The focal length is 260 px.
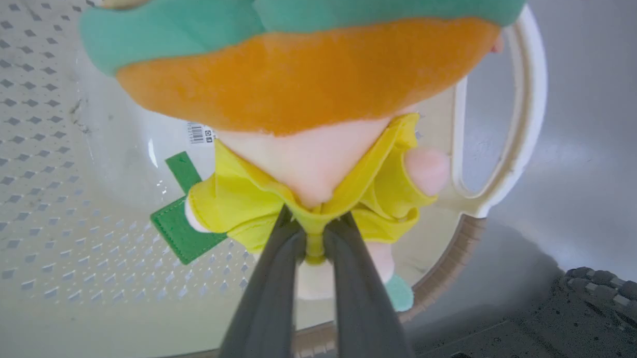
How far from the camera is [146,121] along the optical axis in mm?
236

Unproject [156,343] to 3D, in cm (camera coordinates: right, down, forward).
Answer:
(-8.5, 8.6, 13.2)

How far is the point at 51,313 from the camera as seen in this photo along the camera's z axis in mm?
136

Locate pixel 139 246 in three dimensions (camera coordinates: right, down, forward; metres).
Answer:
(-0.144, 0.054, 0.204)

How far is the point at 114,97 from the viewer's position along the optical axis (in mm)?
227

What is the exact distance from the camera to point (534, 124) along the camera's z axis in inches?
4.17

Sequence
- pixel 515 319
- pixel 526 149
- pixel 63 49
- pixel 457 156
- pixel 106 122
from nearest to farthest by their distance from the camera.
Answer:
pixel 526 149 < pixel 457 156 < pixel 63 49 < pixel 106 122 < pixel 515 319

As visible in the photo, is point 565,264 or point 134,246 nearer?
point 134,246

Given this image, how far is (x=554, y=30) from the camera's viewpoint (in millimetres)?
293

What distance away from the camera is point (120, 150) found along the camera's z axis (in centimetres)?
23.7

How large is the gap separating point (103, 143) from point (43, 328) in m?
0.16

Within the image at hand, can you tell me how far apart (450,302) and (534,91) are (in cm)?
34.2

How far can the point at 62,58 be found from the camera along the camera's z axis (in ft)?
0.64

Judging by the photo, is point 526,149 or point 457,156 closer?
point 526,149

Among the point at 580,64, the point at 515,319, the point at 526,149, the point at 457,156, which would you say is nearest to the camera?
the point at 526,149

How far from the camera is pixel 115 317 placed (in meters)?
0.14

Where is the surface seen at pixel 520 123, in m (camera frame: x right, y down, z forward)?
(0.090, -0.025, 0.110)

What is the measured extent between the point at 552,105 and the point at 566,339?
0.991 feet

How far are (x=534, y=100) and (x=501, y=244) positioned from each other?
31.9 centimetres

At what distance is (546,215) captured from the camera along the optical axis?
13.86 inches

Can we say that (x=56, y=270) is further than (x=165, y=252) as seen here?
No

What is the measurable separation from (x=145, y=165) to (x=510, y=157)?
0.943 feet

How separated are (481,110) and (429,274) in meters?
0.25
